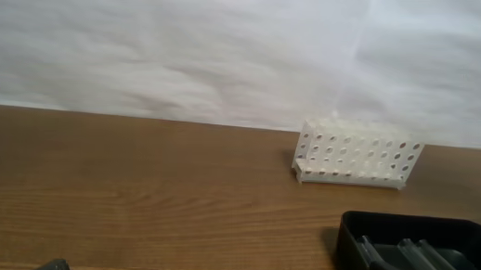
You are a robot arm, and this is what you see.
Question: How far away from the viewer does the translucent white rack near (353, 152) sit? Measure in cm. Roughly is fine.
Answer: It's roughly 46cm from the lens.

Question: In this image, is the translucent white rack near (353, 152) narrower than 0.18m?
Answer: yes

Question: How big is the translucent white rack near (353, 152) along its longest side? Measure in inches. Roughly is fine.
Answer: It's about 7in long.

